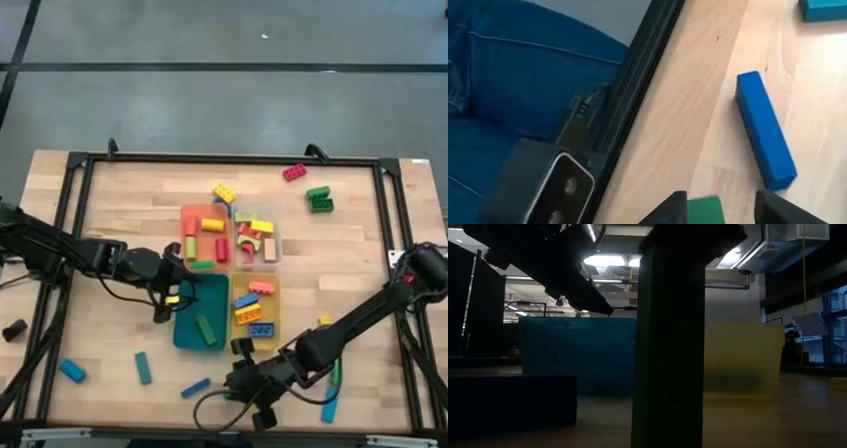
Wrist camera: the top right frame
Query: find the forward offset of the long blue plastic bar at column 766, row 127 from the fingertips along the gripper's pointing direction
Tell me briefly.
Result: About 0.082 m.
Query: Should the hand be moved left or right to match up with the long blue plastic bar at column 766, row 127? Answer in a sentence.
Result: I'd say right.
